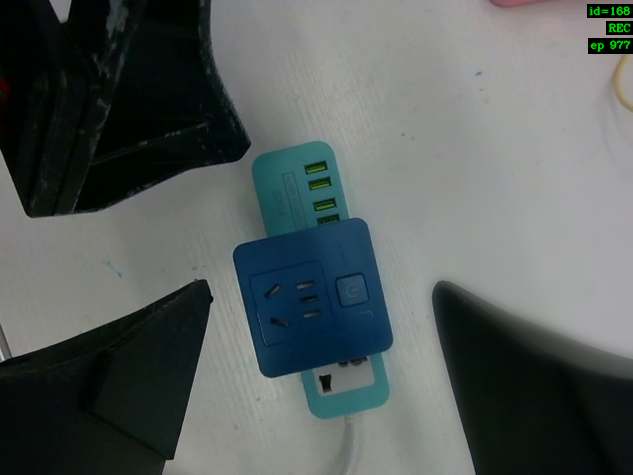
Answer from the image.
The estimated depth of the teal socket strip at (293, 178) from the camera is 22cm.
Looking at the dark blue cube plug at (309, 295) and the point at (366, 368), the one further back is the point at (366, 368).
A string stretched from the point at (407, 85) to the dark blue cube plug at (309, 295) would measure 16cm.
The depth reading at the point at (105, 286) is 25cm.
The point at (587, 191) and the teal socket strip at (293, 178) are 19cm apart.
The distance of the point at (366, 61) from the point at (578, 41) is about 14cm.
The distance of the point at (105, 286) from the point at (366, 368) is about 17cm.
